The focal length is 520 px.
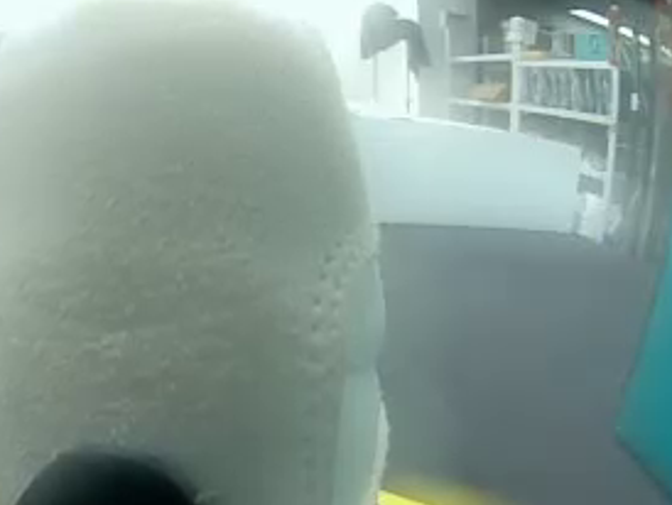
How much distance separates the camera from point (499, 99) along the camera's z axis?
4.360 meters

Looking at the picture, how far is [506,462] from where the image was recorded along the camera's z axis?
16.4 cm

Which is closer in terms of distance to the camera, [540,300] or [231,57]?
[231,57]

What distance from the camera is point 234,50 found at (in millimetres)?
58

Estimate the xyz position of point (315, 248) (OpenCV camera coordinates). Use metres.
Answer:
(-0.002, 0.000, 0.061)

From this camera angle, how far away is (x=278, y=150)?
0.195 feet

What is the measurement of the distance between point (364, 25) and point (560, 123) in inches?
80.68

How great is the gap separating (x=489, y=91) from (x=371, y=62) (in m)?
1.153

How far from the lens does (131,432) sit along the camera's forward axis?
5.1cm

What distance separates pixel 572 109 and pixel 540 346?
3746 millimetres

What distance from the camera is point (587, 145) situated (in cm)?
347.0

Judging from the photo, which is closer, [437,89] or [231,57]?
[231,57]

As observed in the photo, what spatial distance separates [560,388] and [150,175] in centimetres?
21.8

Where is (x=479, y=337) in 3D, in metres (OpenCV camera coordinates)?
(0.076, 0.041, 0.261)

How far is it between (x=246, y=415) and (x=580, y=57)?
157.26 inches

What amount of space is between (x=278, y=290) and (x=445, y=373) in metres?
0.178

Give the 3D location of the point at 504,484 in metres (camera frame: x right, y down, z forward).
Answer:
(0.060, 0.071, 0.152)

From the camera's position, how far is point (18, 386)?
0.050 metres

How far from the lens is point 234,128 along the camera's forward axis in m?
0.057

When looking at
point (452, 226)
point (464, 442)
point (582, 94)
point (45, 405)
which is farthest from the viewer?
point (582, 94)

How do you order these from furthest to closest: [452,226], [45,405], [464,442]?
[452,226]
[464,442]
[45,405]

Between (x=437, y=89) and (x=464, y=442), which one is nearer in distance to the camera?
(x=464, y=442)

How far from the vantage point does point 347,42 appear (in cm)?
467.7
